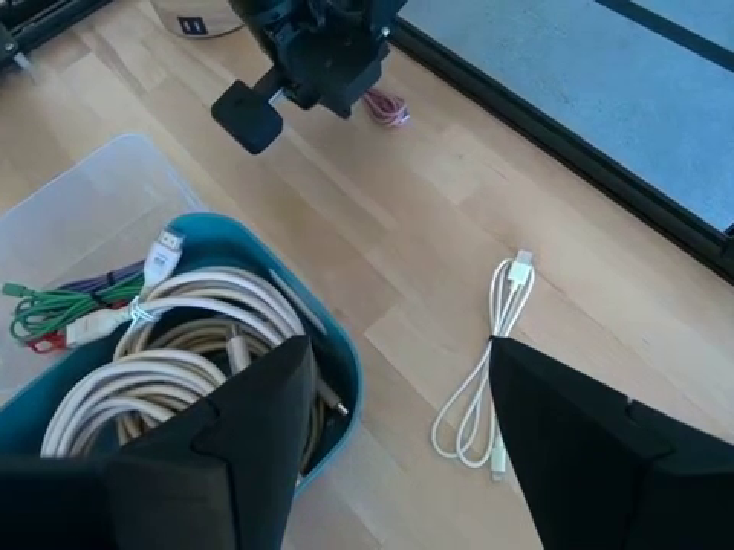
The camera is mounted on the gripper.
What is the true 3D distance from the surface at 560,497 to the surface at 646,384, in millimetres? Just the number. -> 350
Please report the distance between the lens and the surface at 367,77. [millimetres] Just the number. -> 359
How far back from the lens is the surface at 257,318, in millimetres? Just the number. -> 320
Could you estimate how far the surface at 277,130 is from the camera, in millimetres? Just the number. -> 404
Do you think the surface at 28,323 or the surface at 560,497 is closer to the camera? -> surface at 560,497
